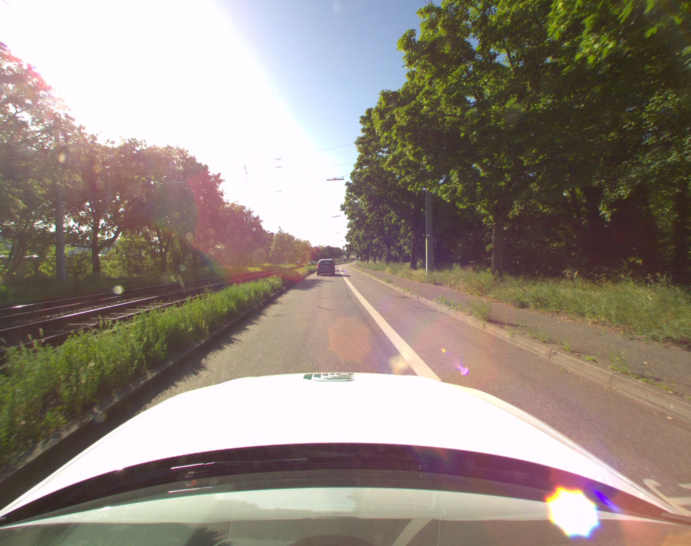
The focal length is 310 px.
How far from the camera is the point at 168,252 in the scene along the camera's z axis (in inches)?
1943

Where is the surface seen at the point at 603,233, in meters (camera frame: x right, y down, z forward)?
(13.41, -2.10, 17.01)

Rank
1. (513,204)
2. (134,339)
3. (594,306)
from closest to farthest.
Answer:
1. (134,339)
2. (594,306)
3. (513,204)

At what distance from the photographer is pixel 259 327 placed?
6.85 metres

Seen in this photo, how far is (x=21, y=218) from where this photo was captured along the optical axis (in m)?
16.3

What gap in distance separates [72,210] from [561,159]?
127ft

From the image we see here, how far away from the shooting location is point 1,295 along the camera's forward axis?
9.16m

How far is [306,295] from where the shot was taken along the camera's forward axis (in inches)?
505

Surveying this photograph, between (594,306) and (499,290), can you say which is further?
(499,290)

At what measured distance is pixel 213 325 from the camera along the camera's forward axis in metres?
6.16

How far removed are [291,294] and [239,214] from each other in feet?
153

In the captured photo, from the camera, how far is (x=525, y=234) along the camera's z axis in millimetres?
16632

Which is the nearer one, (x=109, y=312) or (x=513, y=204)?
(x=109, y=312)

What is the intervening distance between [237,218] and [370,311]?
50752 millimetres

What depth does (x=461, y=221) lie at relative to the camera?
1038 inches

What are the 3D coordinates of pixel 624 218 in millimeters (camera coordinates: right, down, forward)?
(14607, -2877, 17190)

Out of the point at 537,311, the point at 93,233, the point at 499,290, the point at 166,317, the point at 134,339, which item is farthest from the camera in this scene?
the point at 93,233

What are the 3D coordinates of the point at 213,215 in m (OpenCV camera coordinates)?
(-16.20, -6.87, 36.26)

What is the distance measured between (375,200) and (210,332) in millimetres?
17598

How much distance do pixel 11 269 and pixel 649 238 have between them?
6622 cm

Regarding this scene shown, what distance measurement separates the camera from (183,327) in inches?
193

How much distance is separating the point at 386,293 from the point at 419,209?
13053 mm

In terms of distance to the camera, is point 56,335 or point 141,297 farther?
point 141,297
